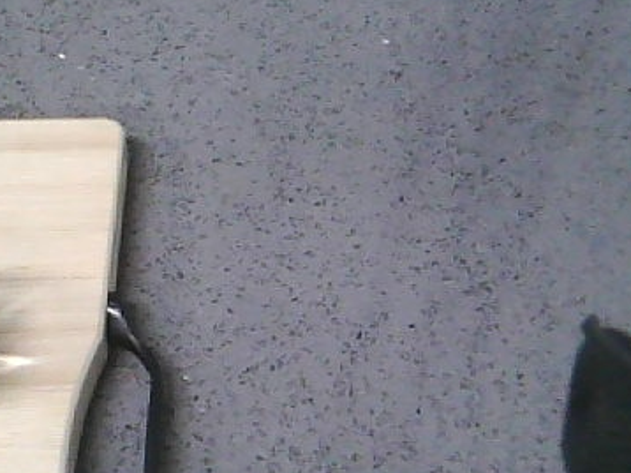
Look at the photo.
Q: how far apart the grey worktop near (437, 25) and the spot at (531, 41)
A: Roughly 0.045m
Q: How much more remote from the camera is the grey worktop near (437, 25) than the spot at (427, 293)?
A: Roughly 0.087m
Q: Find the depth of the spot at (289, 295).
A: Roughly 0.329m
Q: Judging by depth only, is the spot at (29, 459) nearer to the viewer than the spot at (423, 270)? Yes or no?
A: Yes
Q: How far away from the viewer does the spot at (185, 360) sit?
A: Roughly 0.311m
Q: I'm wondering how far the spot at (508, 260) is from the spot at (423, 270).
A: Roughly 0.034m
Q: What's the depth to the spot at (531, 41)?
A: Roughly 0.415m
